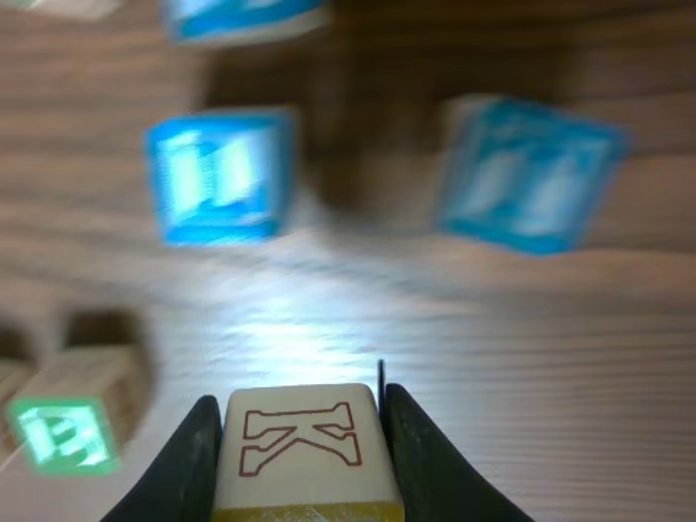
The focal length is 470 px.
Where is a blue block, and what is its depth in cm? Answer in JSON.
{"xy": [534, 160], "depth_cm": 10.1}
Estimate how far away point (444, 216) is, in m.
0.109
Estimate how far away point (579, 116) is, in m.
0.125
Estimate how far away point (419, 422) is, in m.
0.077
